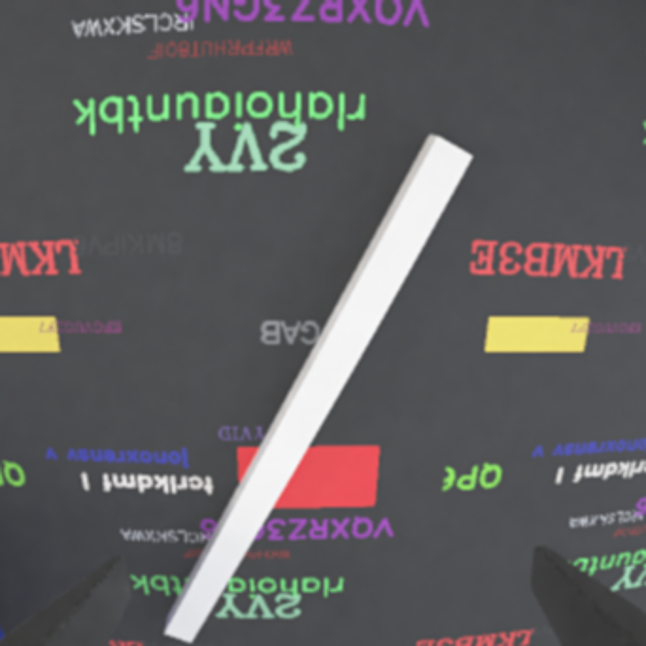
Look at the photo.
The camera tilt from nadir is 21 deg.
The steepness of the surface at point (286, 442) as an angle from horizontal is 1 deg.
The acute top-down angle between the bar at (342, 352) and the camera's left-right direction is 63 deg.
